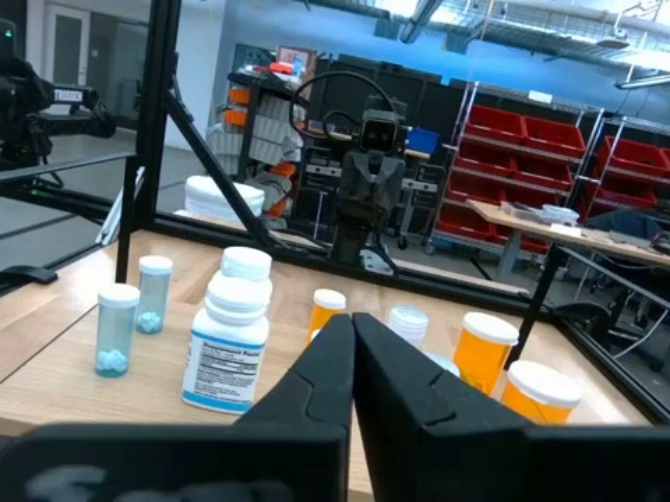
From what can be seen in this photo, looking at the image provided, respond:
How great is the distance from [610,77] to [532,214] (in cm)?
263.4

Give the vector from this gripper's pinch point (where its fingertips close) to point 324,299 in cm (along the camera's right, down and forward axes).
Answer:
(-1.3, 2.0, 26.3)

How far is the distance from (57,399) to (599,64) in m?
5.493

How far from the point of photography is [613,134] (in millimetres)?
4475

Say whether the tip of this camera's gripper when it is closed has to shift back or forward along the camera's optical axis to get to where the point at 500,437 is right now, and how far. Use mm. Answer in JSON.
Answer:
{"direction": "back", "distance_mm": 69}

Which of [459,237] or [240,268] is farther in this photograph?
[459,237]

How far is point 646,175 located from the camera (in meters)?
4.387

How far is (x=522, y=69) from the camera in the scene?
15.128 ft

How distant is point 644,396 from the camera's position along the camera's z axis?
552 mm

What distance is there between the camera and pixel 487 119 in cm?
437.0

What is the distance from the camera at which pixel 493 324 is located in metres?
0.391

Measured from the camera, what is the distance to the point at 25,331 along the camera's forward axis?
40.4cm

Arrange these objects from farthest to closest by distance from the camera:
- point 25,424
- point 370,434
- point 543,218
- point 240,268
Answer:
point 543,218
point 240,268
point 25,424
point 370,434

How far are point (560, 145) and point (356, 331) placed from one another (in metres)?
4.899

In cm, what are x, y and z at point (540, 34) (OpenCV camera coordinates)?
(200.8, -213.0, 455.2)

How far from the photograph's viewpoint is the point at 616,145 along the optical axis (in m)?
4.429

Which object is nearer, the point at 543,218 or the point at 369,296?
the point at 369,296

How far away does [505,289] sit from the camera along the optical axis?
895 millimetres

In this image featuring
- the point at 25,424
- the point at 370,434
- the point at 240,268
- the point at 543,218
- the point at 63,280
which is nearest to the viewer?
the point at 370,434

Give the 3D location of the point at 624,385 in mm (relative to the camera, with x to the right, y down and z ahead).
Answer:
(363, 170, 587)

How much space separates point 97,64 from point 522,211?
390.2cm

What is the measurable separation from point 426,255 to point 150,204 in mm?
3851

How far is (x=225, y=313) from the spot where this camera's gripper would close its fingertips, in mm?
180

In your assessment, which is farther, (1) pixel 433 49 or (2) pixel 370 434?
(1) pixel 433 49

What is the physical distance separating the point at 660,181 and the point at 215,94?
435.3 cm

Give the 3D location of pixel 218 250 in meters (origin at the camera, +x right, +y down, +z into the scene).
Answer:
(-0.199, -0.001, 0.753)

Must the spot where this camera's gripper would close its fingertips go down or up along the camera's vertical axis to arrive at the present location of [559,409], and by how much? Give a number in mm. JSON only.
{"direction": "down", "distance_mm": 82}
